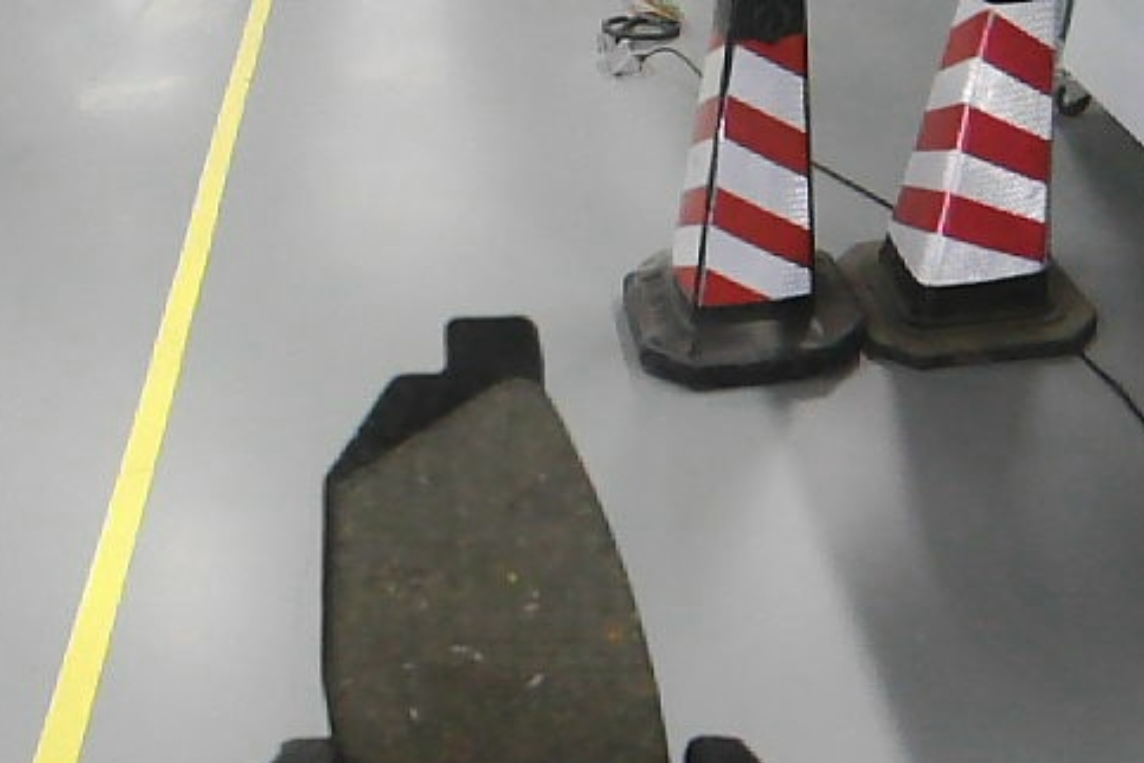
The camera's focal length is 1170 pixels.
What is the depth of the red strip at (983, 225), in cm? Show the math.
True size ≈ 23.7 cm
Edge pixels: (897, 201), (1045, 243)
Apparent size = √((1045 − 897)² + (243 − 201)²) = 154 px
Depth = focal length × true size ÷ apparent size = 1170 × 23.7 ÷ 154 = 180.1 cm
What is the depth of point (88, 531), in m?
1.735
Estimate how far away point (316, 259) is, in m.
2.289
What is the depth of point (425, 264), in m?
2.241
